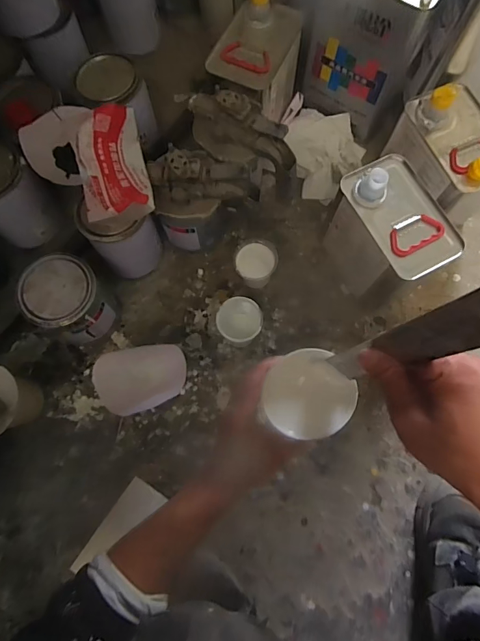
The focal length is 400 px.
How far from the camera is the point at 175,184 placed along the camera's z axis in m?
0.564

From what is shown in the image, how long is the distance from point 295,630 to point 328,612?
0.175 ft

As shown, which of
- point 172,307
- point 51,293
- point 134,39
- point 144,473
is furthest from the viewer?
point 134,39

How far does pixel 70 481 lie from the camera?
606 mm

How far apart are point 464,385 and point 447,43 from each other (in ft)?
1.940

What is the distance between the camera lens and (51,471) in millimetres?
608

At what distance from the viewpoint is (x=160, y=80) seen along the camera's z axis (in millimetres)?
744

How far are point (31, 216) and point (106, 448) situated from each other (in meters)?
0.370

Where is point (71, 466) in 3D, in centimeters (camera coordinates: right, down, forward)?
(-25.9, 22.3, 61.2)

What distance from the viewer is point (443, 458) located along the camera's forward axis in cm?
24.6

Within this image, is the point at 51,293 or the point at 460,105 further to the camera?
the point at 460,105

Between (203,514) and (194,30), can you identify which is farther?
(194,30)

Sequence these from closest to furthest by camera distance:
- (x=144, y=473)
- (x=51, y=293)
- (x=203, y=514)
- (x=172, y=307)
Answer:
(x=203, y=514)
(x=51, y=293)
(x=144, y=473)
(x=172, y=307)

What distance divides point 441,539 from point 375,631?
6.39 inches

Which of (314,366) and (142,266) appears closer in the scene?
(314,366)

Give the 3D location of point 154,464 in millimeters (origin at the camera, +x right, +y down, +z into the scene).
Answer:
(-132, 221, 615)

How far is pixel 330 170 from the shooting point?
70.4cm

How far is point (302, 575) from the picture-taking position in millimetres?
584

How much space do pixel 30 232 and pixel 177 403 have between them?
0.356m

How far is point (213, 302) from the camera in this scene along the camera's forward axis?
685mm

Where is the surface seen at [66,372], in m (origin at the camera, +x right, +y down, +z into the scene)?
(-0.284, 0.086, 0.652)

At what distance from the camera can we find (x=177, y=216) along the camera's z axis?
0.582 metres

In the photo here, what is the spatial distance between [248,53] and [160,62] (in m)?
0.220
